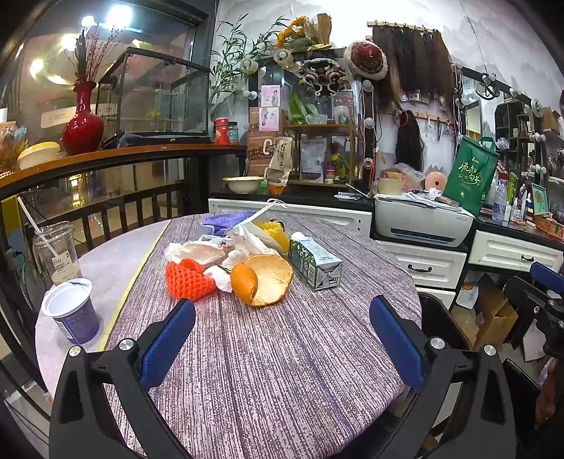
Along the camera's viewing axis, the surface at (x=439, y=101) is 31.1 inches out.
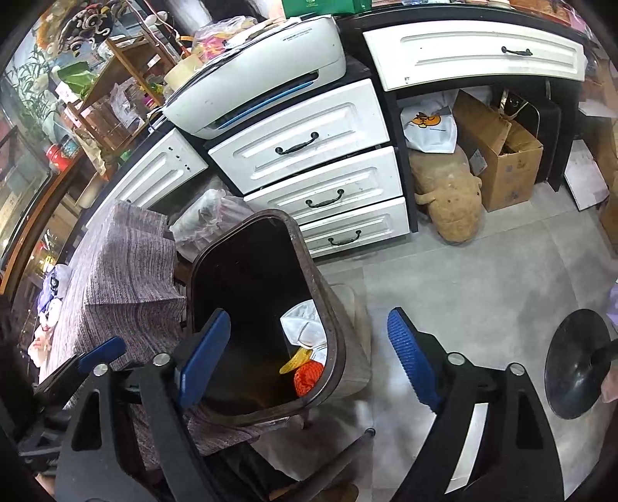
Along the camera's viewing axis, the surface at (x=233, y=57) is 12.6 inches out.
